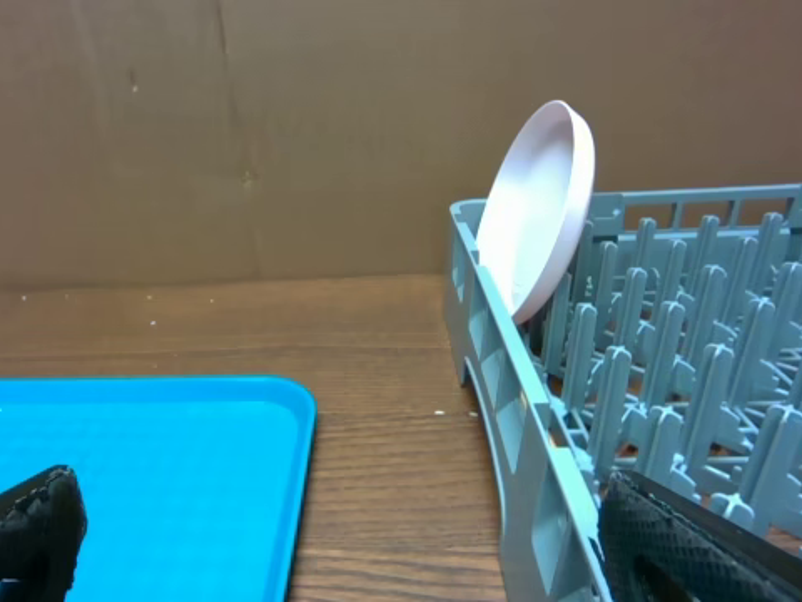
### left shift needed to align gripper with the white round dish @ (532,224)? (yes/no)
no

### How far forward until the jaws are level with the white round dish? [metres]
0.376

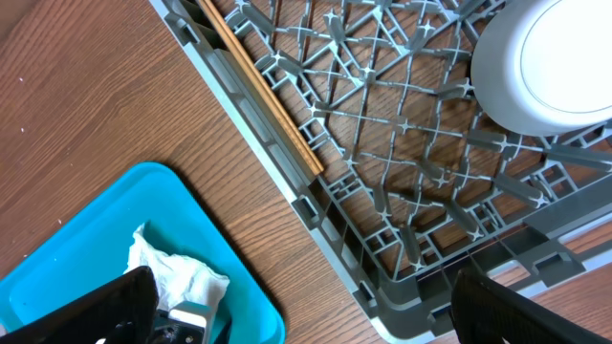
### left shift needed to align gripper with the grey dish rack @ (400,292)? (yes/no)
no

### How far forward until the jaws are level with the grey dish rack? [metres]
0.170

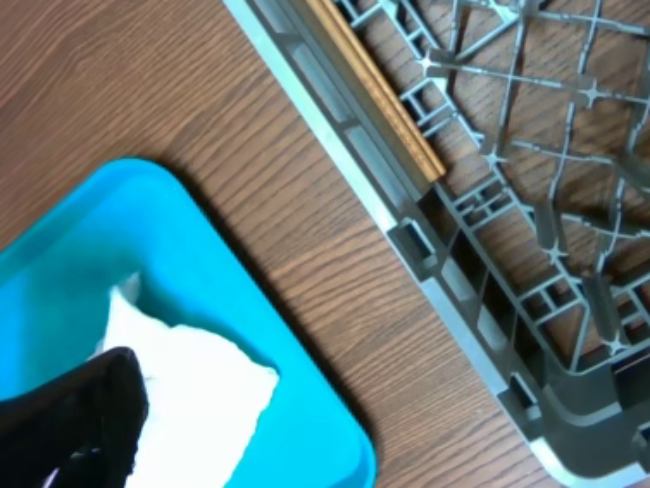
### left shift needed to align gripper with the grey dish rack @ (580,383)? (yes/no)
no

### How far forward until the jaws are level with the grey dish rack? [metres]
0.183

